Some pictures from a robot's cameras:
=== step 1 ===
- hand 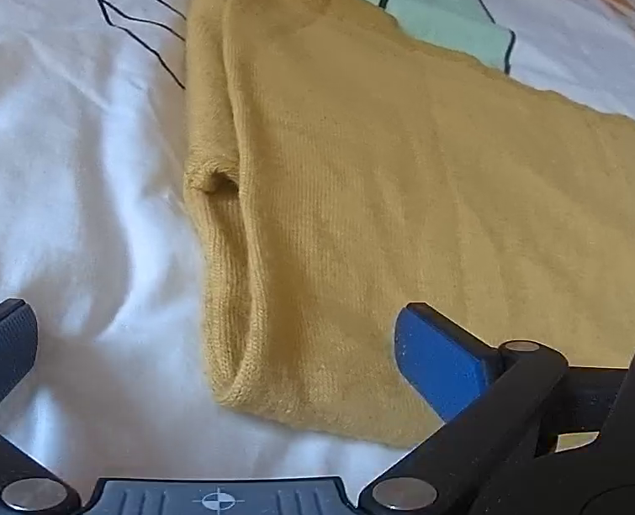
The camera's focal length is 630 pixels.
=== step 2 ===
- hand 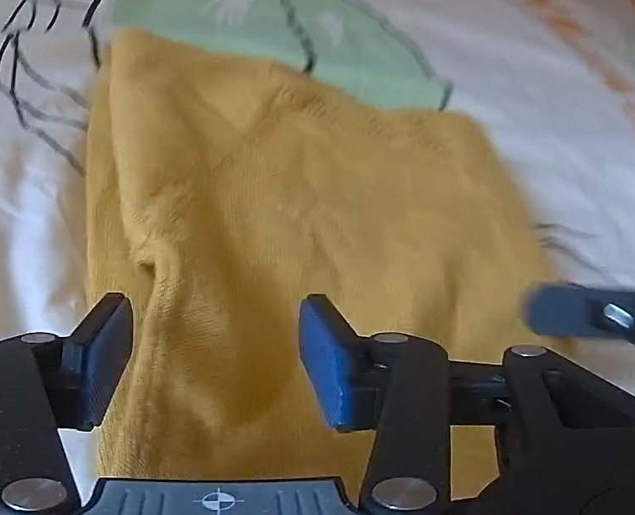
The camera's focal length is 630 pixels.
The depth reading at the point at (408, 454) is 3.0 inches.
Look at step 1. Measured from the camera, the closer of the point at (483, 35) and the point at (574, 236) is the point at (574, 236).
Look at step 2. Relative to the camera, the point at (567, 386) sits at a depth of 3.7 inches.
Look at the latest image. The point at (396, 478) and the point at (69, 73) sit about 10.0 inches from each other.
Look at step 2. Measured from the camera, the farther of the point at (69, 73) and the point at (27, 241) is the point at (69, 73).
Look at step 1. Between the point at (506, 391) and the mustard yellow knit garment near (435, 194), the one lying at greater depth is the mustard yellow knit garment near (435, 194).
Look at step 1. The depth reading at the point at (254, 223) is 7.2 inches.
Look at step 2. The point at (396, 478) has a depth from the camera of 2.8 inches.
